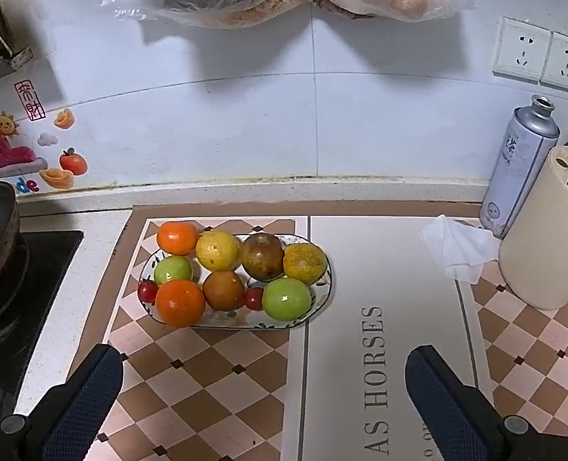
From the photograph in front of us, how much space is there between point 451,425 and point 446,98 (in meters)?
0.494

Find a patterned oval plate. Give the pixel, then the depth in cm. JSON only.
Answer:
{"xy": [328, 291], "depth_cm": 45.8}

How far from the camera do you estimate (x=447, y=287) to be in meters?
0.479

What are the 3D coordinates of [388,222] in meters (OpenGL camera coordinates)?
(0.171, 0.015, -0.571)

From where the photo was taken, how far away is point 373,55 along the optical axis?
0.427 m

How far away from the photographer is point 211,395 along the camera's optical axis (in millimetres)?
399

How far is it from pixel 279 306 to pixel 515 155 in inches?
15.59

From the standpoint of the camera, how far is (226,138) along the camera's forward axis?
54.0cm

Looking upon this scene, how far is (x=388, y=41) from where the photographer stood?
0.410 m

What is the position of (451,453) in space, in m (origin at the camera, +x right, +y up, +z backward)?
(0.046, -0.059, -0.076)

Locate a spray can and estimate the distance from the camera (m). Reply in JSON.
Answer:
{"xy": [519, 166], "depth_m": 0.439}

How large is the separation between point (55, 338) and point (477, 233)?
2.273 feet

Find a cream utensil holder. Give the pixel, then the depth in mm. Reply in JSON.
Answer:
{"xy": [557, 236], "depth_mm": 363}

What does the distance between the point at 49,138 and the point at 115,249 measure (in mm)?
240

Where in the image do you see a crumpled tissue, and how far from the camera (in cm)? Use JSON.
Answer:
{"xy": [461, 248], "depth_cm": 51.1}

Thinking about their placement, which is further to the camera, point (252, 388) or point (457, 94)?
point (457, 94)

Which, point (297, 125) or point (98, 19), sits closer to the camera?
point (98, 19)

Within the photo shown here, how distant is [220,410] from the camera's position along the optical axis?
0.385 metres

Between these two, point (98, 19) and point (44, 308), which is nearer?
point (98, 19)

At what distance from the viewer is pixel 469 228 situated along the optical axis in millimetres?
538

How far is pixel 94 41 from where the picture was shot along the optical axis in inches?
15.98
